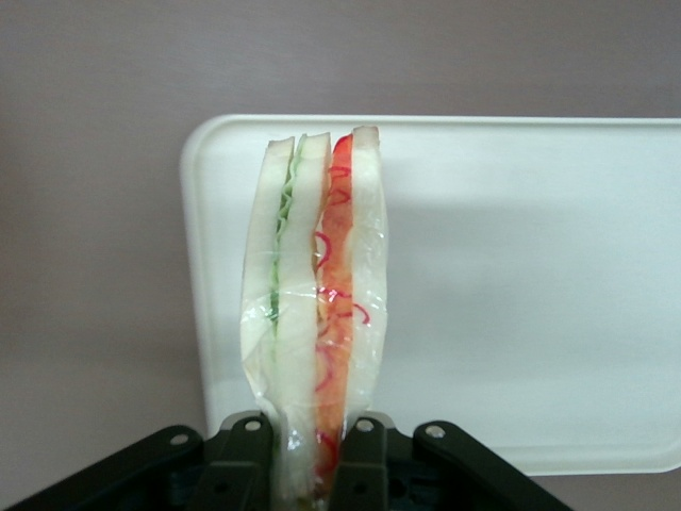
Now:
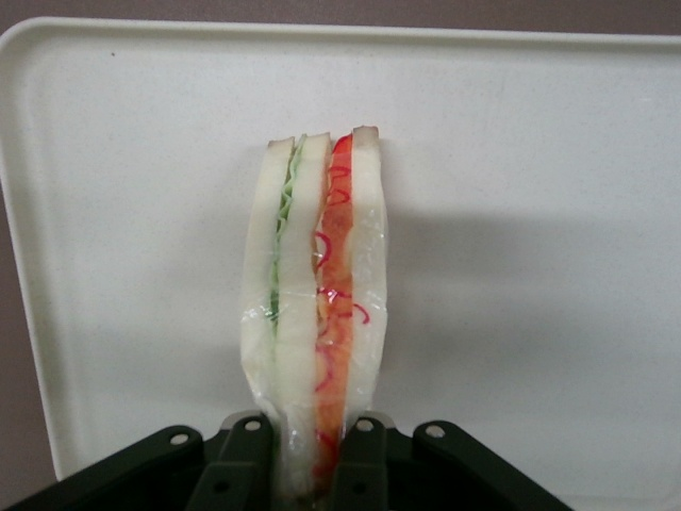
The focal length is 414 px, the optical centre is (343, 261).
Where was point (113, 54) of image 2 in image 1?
[274, 135]
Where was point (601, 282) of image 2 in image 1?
[622, 287]
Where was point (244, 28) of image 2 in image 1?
[374, 115]
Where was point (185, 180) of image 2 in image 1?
hidden
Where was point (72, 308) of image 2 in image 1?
[228, 321]
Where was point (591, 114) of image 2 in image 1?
[616, 169]
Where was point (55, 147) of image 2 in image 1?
[225, 202]
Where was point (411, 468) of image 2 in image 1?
on the gripper
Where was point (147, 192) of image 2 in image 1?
hidden
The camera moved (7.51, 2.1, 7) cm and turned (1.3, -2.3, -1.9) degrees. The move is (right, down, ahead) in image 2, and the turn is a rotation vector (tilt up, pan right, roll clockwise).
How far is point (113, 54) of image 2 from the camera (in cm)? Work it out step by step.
Same point in image 1: (274, 135)
Lens distortion: small
Corrected for the turn = (274, 135) rotated by (-1.3, 2.3, 1.9) degrees = (295, 144)
Shift in x = 295 - 113 = 182 px
Pixels from centre = 295 - 343 = -48 px
Depth = (focal length × move right - pixels from centre × move ahead) / shift = (414 × 7.51 - (-48) × 7) / 182 = (3109.14 - (-336)) / 182 = 3445.14 / 182 = 18.9 cm
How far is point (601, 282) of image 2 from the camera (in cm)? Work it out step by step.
Same point in image 1: (622, 287)
Lens distortion: small
Corrected for the turn = (622, 287) rotated by (-1.3, 2.3, 1.9) degrees = (646, 307)
Shift in x = 646 - 601 = 45 px
Pixels from centre = 646 - 343 = 303 px
Depth = (focal length × move right - pixels from centre × move ahead) / shift = (414 × 7.51 - 303 × 7) / 45 = (3109.14 - 2121) / 45 = 988.14 / 45 = 22.0 cm
